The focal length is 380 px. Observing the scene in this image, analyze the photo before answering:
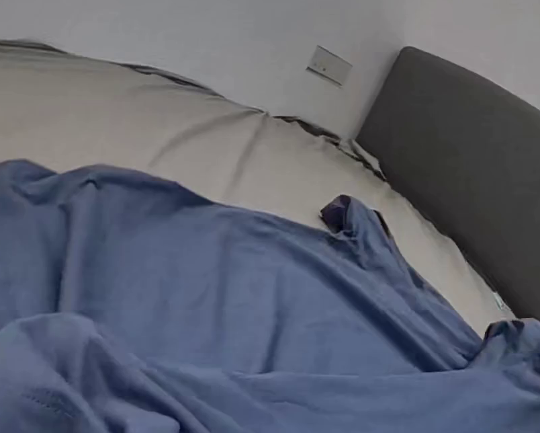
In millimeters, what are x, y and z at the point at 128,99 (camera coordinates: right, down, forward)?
(-265, -245, 725)

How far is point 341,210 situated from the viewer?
1.863ft

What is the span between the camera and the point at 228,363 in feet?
0.787

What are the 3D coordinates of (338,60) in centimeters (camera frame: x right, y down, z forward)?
(28.9, -58.2, 140.4)

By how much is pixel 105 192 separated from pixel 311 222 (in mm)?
321

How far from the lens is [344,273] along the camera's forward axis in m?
0.417

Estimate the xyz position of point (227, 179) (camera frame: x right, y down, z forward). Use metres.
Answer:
(-0.059, -0.054, 0.557)

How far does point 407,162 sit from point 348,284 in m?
1.080

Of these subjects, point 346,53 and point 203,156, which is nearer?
point 203,156

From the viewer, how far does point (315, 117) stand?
4.926 feet

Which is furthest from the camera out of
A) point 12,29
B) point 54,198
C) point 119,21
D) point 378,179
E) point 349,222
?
point 378,179

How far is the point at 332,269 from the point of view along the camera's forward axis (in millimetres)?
415

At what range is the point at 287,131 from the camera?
1.188 meters

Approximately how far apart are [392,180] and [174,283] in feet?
4.118

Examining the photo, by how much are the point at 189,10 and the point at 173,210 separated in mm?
959

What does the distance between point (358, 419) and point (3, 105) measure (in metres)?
0.584

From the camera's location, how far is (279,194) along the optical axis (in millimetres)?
613

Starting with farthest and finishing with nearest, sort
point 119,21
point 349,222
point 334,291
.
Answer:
point 119,21 → point 349,222 → point 334,291

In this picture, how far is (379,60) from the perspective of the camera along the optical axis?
1.473 meters

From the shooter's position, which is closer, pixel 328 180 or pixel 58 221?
pixel 58 221

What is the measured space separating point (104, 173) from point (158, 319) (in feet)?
0.588

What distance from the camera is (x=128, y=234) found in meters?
0.309

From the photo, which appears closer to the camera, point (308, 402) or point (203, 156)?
point (308, 402)
